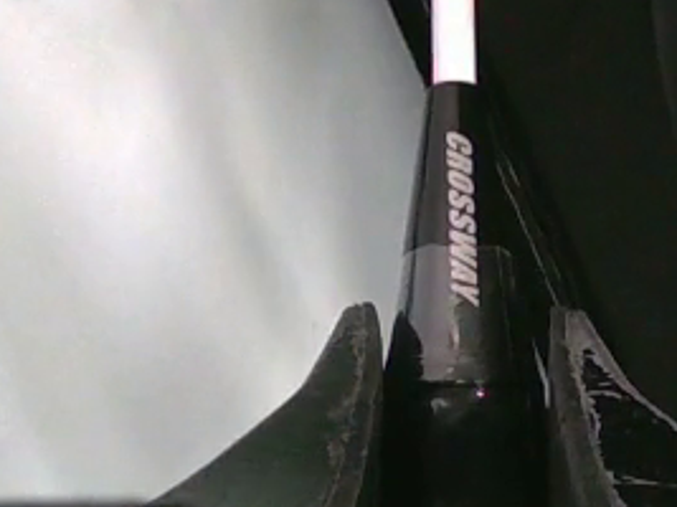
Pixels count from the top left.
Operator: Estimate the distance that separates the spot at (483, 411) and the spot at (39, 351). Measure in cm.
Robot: 19.3
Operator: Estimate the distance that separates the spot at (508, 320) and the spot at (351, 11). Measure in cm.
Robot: 18.1
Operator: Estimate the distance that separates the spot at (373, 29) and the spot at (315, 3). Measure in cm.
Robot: 1.8
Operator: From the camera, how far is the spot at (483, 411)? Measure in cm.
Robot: 11.9
